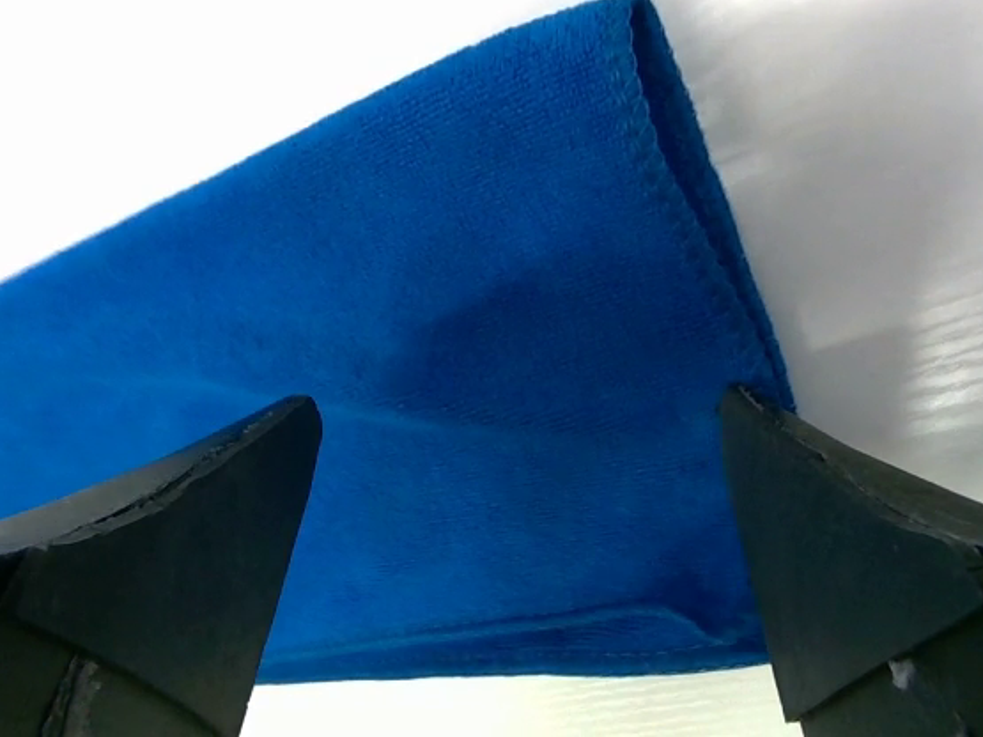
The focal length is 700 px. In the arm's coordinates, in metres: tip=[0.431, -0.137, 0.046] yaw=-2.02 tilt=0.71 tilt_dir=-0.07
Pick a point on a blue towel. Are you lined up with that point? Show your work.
Blue towel: at (489, 259)
Going straight down, the gripper lands at: (531, 393)
Gap right in the image ≈ -0.007 m
Gap up in the image ≈ 0.031 m
Image right, in the arm's axes = (cos(yaw), sin(yaw)) = (cos(-2.02), sin(-2.02)) = (-0.434, -0.901)
Image up, in the arm's axes = (-sin(yaw), cos(yaw)) = (0.901, -0.434)
Move = gap right × image right + gap up × image up = -0.007 × (-0.434, -0.901) + 0.031 × (0.901, -0.434) = (0.031, -0.007) m
Goal = tip + move = (0.431, -0.137) + (0.031, -0.007) = (0.462, -0.144) m
Length of the move = √(0.031² + (-0.007)²) = 0.032 m
Lined up (within 0.02 m)? 0.032 ≥ 0.02, so no
